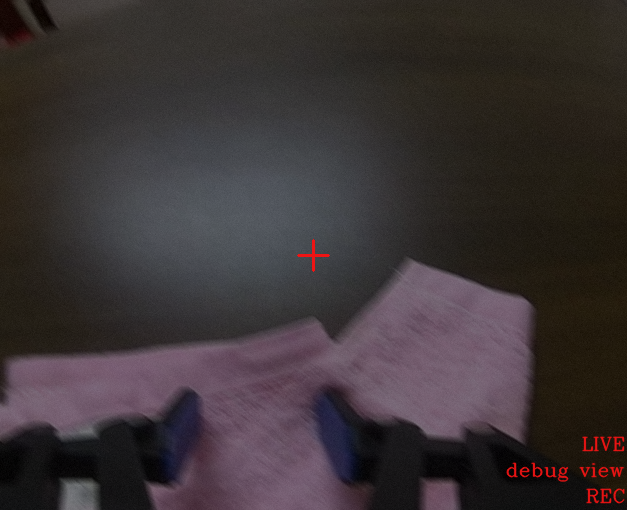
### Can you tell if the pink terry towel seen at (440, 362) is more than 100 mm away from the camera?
yes

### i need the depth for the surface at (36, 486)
about 56 mm

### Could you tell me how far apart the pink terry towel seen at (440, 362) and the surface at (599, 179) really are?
about 168 mm

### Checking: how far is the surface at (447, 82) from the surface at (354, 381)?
about 214 mm

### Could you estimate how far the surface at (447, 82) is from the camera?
about 273 mm

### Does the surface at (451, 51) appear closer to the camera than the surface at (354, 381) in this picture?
no

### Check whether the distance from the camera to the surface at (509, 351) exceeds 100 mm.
yes

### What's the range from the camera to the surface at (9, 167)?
about 262 mm

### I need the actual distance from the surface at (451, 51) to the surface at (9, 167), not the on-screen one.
about 339 mm

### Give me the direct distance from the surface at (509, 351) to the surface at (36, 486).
about 169 mm

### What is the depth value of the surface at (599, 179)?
about 227 mm

